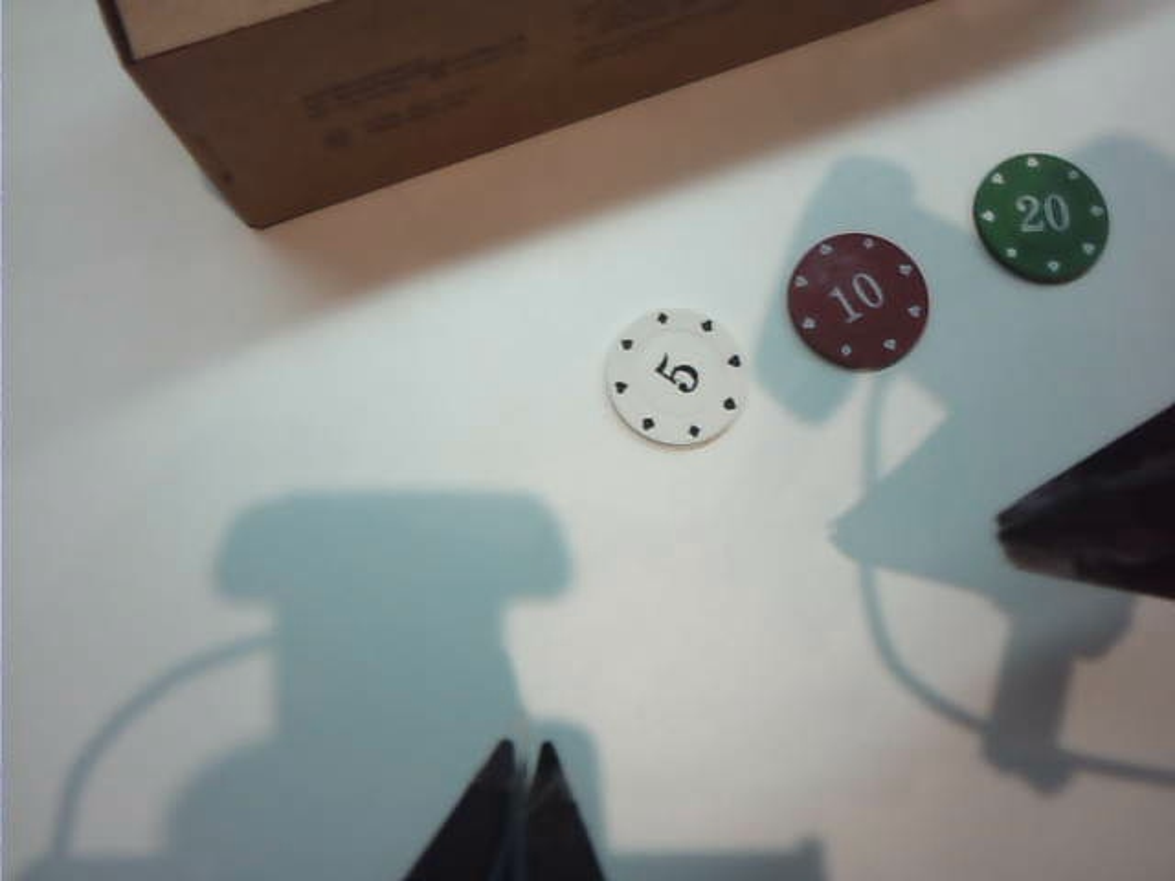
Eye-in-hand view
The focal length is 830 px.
<question>Planning a pinch grasp: is the white chip @ [674, 366] narrower than the 2 cm finger gap? True or false?</question>
<answer>False</answer>
<question>Before I pick it up, is the red chip @ [858, 298] wider than 8 cm? True or false?</question>
<answer>False</answer>
<question>Grasp planning: width of the green chip @ [1041, 215], in centimeters? Round it. Leave out the unit.</question>
<answer>4</answer>
